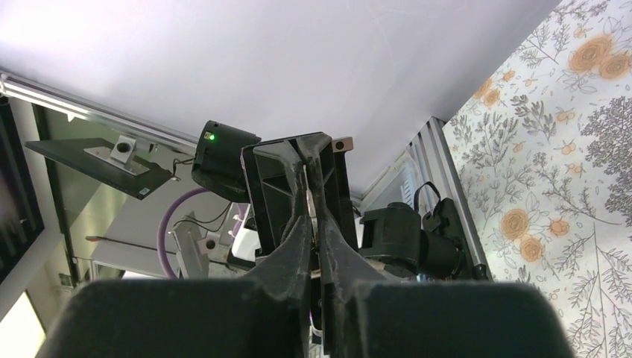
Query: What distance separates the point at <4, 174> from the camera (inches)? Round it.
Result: 112 inches
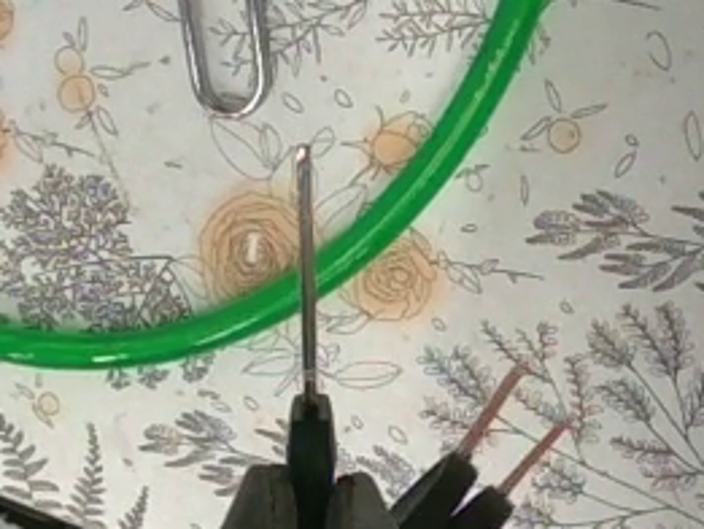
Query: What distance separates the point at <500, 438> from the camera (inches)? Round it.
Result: 14 inches
